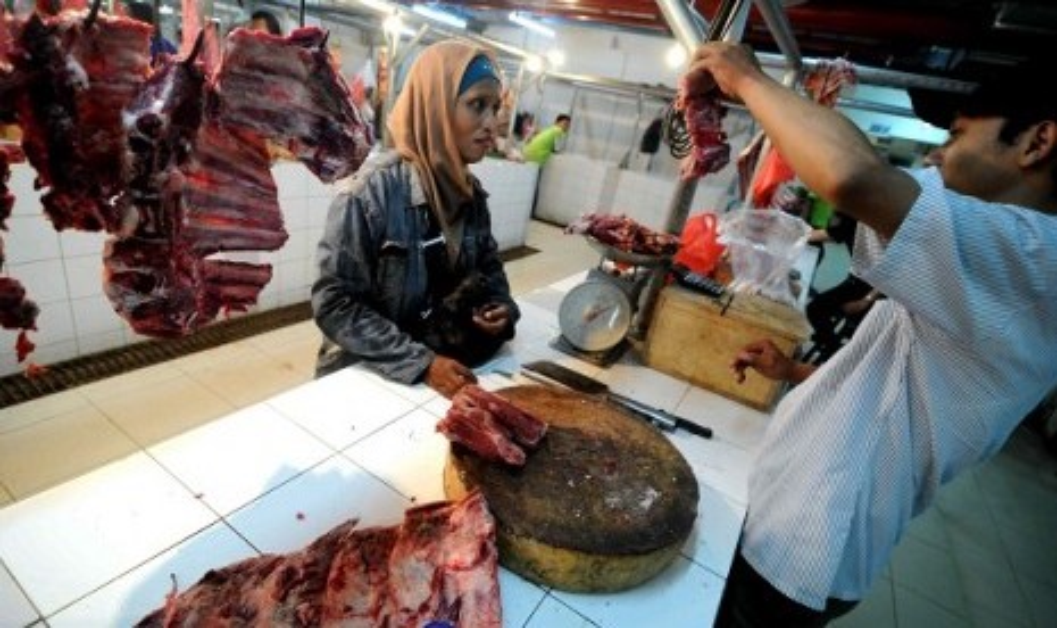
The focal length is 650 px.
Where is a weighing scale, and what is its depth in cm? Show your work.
Position in the image: (608, 303)
Edges: (573, 356), (639, 253)
Size in pixels = sqrt((639 - 573)^2 + (356 - 253)^2) = 122 px
Physical size: about 27.8 cm
Depth = focal length * physical size / size in pixels = 650 * 27.8 / 122 = 148.1 cm
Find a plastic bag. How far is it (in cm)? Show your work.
Position in the image: (762, 251)
Edges: (748, 210), (780, 301)
Size in pixels = sqrt((780 - 748)^2 + (301 - 210)^2) = 96 px
Physical size: about 25.1 cm
Depth = focal length * physical size / size in pixels = 650 * 25.1 / 96 = 169.9 cm
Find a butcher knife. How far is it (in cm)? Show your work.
Position in the image: (608, 394)
Edges: (521, 365), (710, 435)
Size in pixels = sqrt((710 - 521)^2 + (435 - 365)^2) = 202 px
Physical size: about 41.0 cm
Depth = focal length * physical size / size in pixels = 650 * 41.0 / 202 = 131.9 cm
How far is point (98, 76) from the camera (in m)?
0.68
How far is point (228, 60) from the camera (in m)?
0.73
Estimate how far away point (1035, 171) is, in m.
0.77
